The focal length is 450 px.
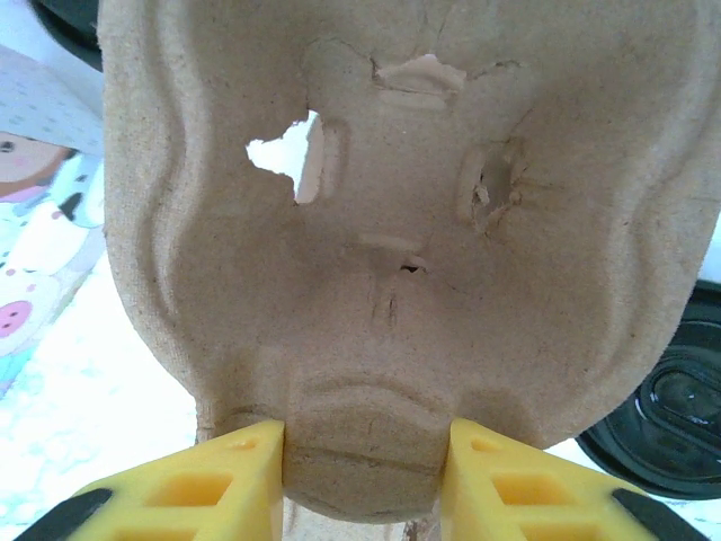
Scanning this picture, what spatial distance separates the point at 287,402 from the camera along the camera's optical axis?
9.1 centimetres

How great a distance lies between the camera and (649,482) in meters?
0.174

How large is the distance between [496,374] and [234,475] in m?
0.055

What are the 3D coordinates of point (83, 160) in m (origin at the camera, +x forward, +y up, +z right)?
(0.214, 0.055, -0.134)

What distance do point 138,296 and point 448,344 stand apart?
64mm

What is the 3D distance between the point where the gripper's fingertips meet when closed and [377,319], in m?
0.026

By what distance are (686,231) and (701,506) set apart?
200 millimetres

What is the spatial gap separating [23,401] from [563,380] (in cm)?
34.3

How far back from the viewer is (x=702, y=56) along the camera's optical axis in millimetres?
68

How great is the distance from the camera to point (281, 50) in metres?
0.090

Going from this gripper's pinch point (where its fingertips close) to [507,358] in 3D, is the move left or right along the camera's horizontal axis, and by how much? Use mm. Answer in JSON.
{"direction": "right", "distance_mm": 31}

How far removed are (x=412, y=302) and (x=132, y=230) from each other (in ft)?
0.200

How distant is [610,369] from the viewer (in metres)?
0.087

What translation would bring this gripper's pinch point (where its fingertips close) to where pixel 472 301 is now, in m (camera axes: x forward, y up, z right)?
(0.015, 0.029, 0.027)

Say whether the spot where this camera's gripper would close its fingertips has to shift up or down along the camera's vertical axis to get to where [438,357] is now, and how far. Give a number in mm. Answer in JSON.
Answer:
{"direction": "up", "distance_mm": 18}

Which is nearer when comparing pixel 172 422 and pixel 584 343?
pixel 584 343

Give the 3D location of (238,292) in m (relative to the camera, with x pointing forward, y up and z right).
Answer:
(0.096, -0.004, -0.027)

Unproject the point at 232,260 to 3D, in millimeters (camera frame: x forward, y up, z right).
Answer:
(94, 3, -27)

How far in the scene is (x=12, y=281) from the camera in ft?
0.754

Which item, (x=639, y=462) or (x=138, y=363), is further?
(x=138, y=363)

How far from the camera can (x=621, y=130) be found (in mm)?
79

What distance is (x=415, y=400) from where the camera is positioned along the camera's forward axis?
0.088 metres

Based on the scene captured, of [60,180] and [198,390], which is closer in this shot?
[198,390]

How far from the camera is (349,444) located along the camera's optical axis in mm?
87

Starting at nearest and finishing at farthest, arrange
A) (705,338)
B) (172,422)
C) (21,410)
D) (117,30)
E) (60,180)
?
(117,30)
(705,338)
(60,180)
(172,422)
(21,410)

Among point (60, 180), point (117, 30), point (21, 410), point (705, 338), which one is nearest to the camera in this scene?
point (117, 30)

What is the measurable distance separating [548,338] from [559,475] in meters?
0.032
